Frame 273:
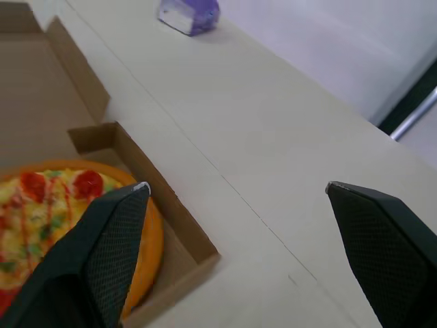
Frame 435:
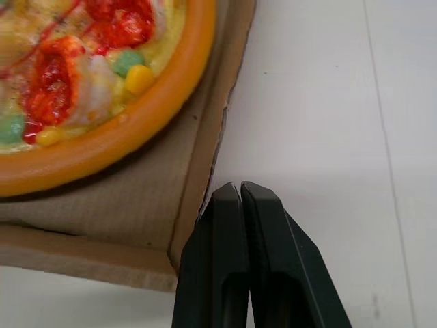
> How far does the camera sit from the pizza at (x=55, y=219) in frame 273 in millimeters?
218
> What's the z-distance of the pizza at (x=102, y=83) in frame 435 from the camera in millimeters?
98
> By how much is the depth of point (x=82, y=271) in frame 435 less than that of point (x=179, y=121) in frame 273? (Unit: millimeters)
310
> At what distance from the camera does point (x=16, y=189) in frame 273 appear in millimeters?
222
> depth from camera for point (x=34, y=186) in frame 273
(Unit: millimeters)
227
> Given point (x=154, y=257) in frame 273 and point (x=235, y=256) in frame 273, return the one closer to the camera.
point (x=154, y=257) in frame 273
